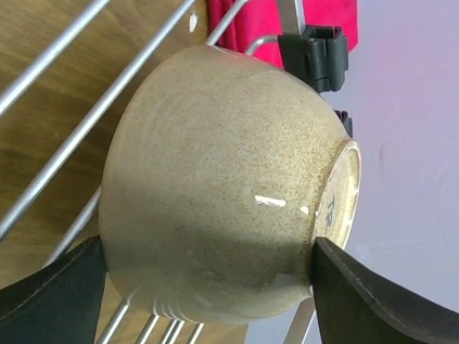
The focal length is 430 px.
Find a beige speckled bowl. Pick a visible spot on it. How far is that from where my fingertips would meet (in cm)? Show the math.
Where the fingertips would meet: pixel (207, 247), depth ≈ 14.9 cm
Beige speckled bowl: pixel (222, 189), depth ≈ 12.9 cm
Forward = object depth - fingertip depth = 12.9 - 14.9 = -2.0 cm
Right of the fingertips ≈ 0.5 cm
Down from the fingertips ≈ -2.0 cm
Total distance = √(forward² + right² + down²) = √((-2.0)² + 0.5² + (-2.0)²) = 2.9 cm
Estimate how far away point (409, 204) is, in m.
0.421
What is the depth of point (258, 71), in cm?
14.6
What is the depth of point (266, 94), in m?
0.140
